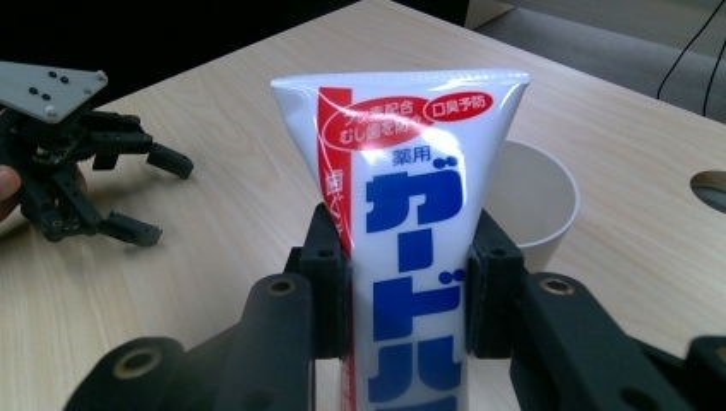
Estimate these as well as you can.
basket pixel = Not in view
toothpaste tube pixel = [403, 232]
